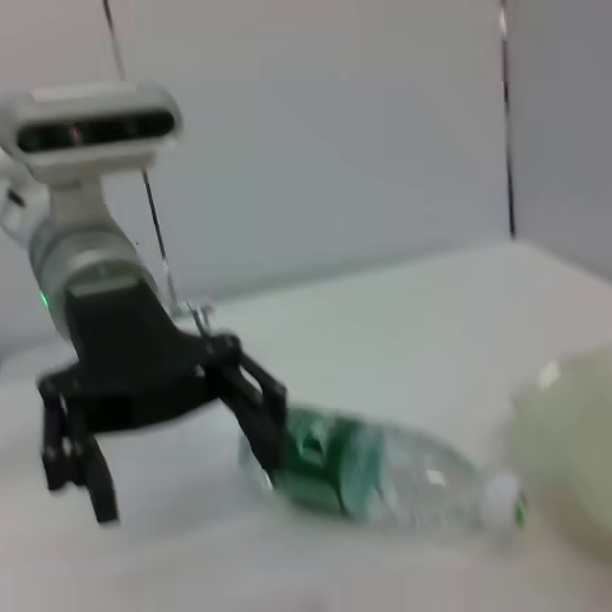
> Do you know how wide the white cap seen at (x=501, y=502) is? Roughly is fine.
It's about 2 cm across.
